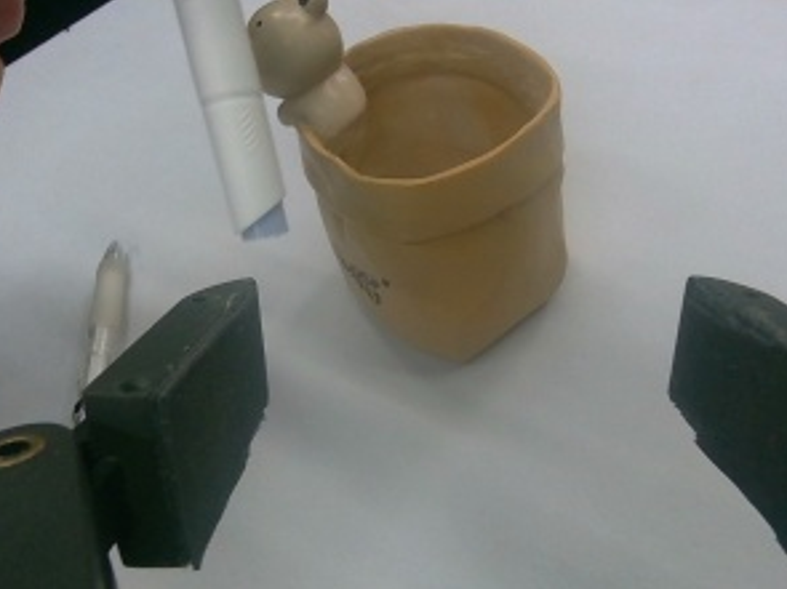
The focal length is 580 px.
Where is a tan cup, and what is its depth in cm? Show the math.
Location: (438, 283)
Edge pixels: (319, 195), (559, 189)
Apparent size = sqrt((559 - 319)^2 + (195 - 189)^2) = 240 px
True size: about 6.5 cm
Depth = focal length * true size / apparent size = 580 * 6.5 / 240 = 15.7 cm
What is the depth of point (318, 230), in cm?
24.7
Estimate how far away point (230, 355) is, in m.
0.086
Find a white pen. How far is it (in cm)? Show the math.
Location: (230, 57)
Edge pixels: (206, 121), (263, 107)
Apparent size = sqrt((263 - 206)^2 + (121 - 107)^2) = 59 px
True size: about 1.2 cm
Depth = focal length * true size / apparent size = 580 * 1.2 / 59 = 11.8 cm
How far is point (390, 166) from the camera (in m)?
0.198
